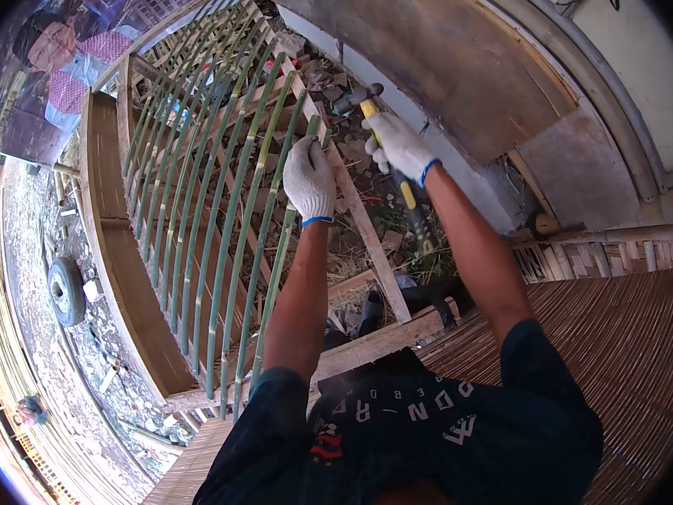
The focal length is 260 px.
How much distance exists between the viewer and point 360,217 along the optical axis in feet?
1.55

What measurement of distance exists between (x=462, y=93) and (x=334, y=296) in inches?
41.42

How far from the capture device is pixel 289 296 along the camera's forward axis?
14.07 inches

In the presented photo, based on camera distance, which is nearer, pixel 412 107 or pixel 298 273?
pixel 298 273

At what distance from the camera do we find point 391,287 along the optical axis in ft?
1.56

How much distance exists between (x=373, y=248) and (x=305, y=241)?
0.440ft

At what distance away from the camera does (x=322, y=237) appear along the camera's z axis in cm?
41.8

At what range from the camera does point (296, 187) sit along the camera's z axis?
41.2 cm

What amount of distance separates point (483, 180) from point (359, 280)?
0.76 metres

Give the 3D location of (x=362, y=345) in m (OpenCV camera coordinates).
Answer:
(0.052, 0.184, 0.489)

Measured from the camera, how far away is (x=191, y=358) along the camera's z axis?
0.51 m

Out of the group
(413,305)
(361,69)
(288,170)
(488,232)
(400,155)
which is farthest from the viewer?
(361,69)

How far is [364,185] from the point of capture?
4.107 feet

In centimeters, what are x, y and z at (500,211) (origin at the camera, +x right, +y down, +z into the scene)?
(73.7, -18.2, 98.2)

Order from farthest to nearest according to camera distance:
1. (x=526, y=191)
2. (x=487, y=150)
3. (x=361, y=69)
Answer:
(x=361, y=69) → (x=526, y=191) → (x=487, y=150)

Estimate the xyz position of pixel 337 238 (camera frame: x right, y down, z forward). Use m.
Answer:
(0.007, -0.065, 1.251)

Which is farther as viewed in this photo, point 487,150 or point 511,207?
point 511,207

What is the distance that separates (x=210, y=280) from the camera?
125.2 centimetres

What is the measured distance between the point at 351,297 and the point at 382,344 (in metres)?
0.78

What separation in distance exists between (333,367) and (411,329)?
0.17 meters

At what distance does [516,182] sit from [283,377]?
1203 millimetres

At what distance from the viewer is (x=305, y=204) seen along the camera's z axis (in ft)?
1.38
